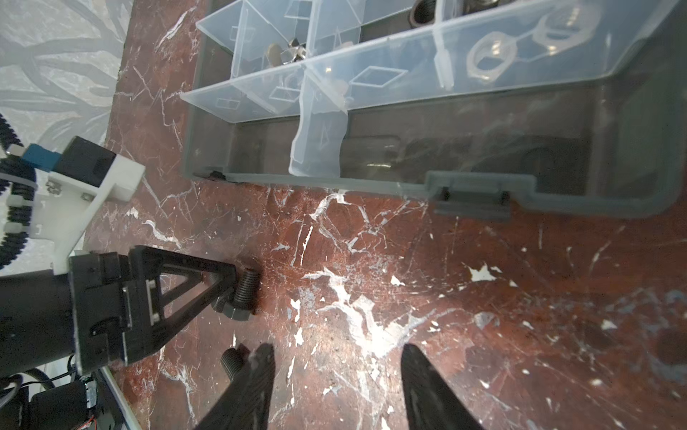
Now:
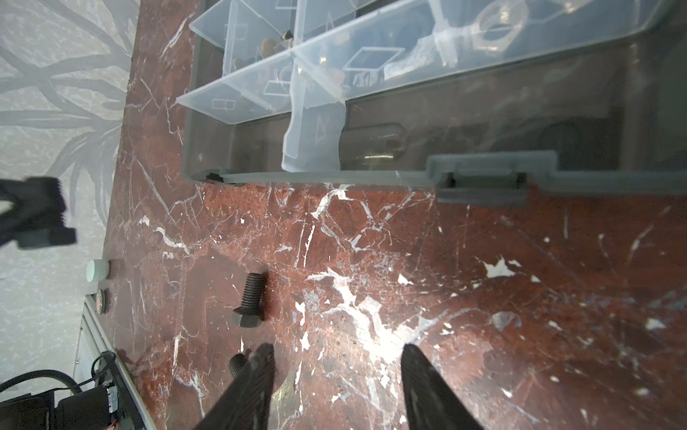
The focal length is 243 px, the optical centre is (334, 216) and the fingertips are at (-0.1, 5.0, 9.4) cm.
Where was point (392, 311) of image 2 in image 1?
[384, 310]
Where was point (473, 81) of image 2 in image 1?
[466, 104]
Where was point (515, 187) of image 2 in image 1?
[500, 204]
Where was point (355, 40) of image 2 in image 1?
[363, 58]
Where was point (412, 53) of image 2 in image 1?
[414, 75]
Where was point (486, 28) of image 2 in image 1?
[479, 60]
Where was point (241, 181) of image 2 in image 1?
[243, 180]
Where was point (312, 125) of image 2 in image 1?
[316, 131]
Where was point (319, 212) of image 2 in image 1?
[317, 214]
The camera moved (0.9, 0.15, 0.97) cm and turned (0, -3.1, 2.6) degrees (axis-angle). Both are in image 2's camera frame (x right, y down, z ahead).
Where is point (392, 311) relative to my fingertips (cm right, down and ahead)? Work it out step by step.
In image 1: (384, 310)
Lens distortion: small
Without the rotation = (384, 310) rotated by (0, 3.1, -2.6) degrees = (402, 309)
Shift in x = 402 - 392 = 10 px
Pixels from centre = 402 - 334 = 68 px
Depth = (focal length * move right - pixels from centre * move ahead) / shift = (243 * 0.9 - 68 * 0.97) / 10 = (218.7 - 65.96) / 10 = 152.74 / 10 = 15.3 cm
Right of the camera ≈ 3.7 cm
Down from the camera ≈ 5.7 cm
From the fingertips = (right, down, depth) - fingertips = (3.7, 5.7, 15.3) - (-0.1, 5.0, 9.4) = (3.8, 0.7, 5.9) cm
Between the fingers? no
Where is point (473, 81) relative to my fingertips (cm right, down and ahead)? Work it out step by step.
In image 1: (466, 104)
Lens distortion: small, but non-square pixels can throw off triangulation
Depth by eye ≈ 13.4 cm
Right of the camera ≈ 7.7 cm
Down from the camera ≈ -7.0 cm
From the fingertips = (right, down, depth) - fingertips = (7.7, -7.0, 13.4) - (-0.1, 5.0, 9.4) = (7.8, -12.0, 4.0) cm
Between the fingers? no
